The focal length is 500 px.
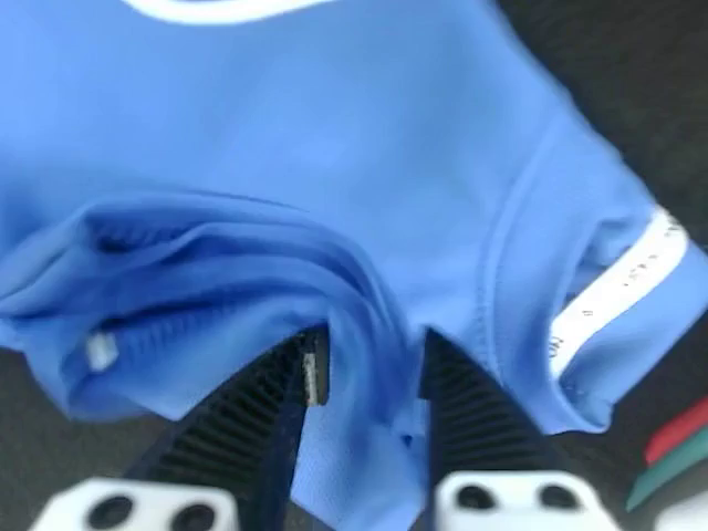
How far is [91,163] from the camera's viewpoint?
12.9cm

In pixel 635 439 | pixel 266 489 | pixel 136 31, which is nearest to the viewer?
pixel 266 489

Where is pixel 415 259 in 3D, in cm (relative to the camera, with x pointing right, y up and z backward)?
(1.8, 0.0, -13.3)

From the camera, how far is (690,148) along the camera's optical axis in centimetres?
13.5

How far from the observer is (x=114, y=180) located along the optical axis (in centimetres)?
13.0

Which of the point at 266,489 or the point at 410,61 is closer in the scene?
the point at 266,489

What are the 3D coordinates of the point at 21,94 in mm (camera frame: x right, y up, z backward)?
(-81, 41, -125)

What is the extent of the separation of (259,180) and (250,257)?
0.020 m

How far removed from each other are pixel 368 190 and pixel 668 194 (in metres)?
0.084

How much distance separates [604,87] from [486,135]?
1.31 inches

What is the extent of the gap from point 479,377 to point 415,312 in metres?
0.032

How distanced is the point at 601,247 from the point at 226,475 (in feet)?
0.329

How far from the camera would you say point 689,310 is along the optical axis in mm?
130

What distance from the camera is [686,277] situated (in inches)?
5.02

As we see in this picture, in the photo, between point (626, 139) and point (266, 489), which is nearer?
point (266, 489)

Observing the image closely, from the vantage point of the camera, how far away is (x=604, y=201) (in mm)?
124

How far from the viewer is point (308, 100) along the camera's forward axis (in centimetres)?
12.6

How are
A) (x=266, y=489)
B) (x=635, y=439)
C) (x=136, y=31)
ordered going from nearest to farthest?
(x=266, y=489) < (x=136, y=31) < (x=635, y=439)

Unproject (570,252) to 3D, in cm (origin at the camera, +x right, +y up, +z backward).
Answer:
(5.5, 0.1, -12.6)

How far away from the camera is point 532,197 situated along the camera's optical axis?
12.8cm

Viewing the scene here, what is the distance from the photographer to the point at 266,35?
0.396 ft

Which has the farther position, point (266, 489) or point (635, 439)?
point (635, 439)

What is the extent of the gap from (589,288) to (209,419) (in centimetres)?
9.6
